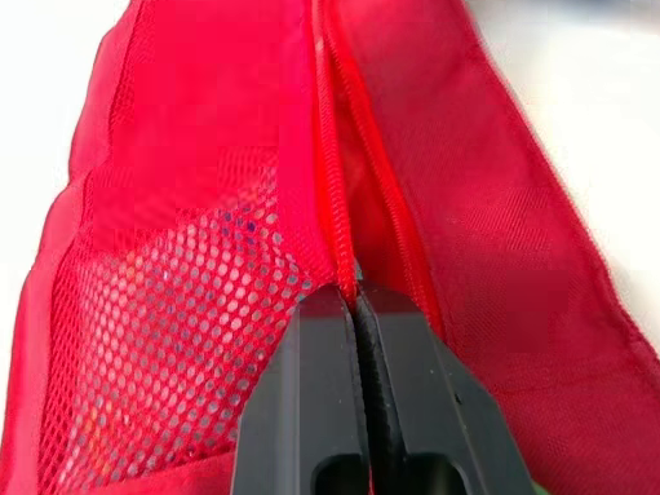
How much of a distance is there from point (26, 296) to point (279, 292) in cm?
10.6

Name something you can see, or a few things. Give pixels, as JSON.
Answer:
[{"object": "mesh pocket", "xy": [169, 328]}]

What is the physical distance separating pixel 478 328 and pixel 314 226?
42 mm

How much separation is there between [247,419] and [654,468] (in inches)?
2.93

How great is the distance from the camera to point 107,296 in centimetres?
14.0

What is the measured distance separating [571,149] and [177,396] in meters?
0.112

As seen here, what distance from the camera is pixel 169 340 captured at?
4.87 inches

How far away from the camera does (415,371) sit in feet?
0.218

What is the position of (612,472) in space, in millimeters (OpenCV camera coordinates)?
(50, 40, 92)

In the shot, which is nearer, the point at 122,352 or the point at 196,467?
the point at 196,467

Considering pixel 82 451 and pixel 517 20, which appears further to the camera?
pixel 517 20

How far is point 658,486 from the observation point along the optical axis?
0.294ft

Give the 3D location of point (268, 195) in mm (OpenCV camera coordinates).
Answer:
(-16, -13, 129)

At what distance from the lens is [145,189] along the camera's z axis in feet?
0.529

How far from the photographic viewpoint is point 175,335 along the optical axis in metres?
0.124

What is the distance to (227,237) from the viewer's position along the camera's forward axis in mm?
130

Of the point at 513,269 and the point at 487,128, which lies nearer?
the point at 513,269

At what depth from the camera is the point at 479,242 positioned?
11.5cm
